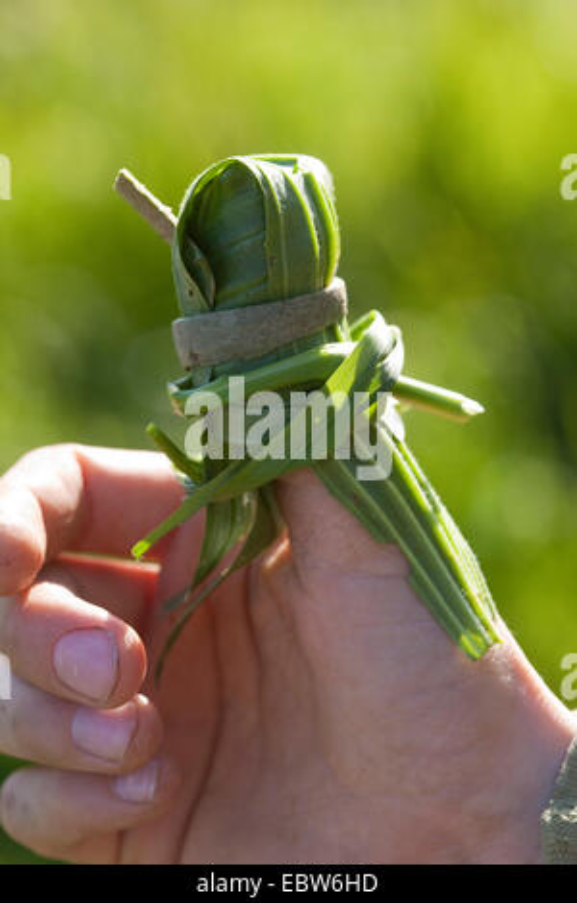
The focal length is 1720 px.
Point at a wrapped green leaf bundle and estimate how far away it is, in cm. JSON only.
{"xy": [331, 360], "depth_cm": 28.0}
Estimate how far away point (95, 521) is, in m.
0.340
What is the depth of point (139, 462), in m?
0.348
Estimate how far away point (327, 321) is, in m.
0.282
